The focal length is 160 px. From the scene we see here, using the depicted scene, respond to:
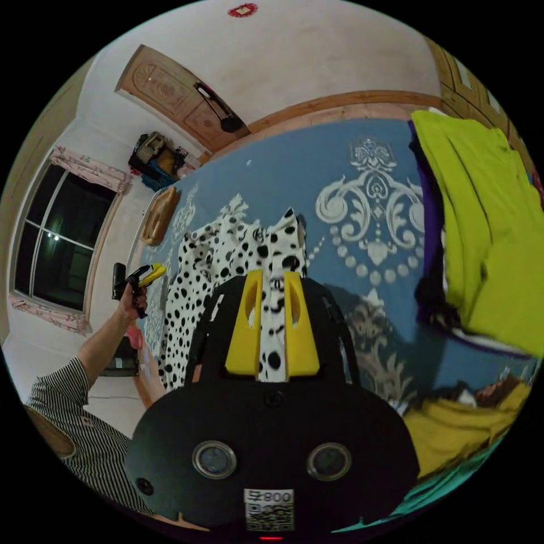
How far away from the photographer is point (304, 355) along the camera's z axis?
6.5 cm

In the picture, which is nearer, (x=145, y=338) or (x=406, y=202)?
(x=406, y=202)

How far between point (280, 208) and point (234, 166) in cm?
36.1

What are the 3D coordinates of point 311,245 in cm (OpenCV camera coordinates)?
(7.2, -6.2, 29.1)

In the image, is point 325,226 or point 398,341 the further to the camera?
point 325,226

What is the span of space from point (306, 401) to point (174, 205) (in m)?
1.042

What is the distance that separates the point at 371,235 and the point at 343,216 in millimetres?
65

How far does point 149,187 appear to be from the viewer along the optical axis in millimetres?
2303

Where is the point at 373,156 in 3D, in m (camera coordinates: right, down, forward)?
(0.224, -0.270, 0.251)

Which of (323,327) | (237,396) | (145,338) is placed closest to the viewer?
(237,396)

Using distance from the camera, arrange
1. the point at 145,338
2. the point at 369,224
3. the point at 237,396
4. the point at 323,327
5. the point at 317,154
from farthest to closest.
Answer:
the point at 145,338 > the point at 317,154 > the point at 369,224 > the point at 323,327 > the point at 237,396

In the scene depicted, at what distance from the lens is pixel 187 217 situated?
632 mm

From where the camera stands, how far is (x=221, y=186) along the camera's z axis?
0.531 metres

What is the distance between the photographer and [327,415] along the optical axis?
0.126 ft

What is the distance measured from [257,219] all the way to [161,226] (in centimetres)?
70.0

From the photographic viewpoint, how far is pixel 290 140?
0.390m

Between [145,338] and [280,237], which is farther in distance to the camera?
[145,338]

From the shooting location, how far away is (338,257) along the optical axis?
0.260 metres

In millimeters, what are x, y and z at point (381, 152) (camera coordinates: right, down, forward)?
(244, -285, 242)

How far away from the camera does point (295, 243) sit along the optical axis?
11.60 inches

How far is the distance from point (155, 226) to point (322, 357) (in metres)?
1.023

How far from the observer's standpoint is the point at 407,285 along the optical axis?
0.189 meters

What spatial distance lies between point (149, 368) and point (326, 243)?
284.5cm
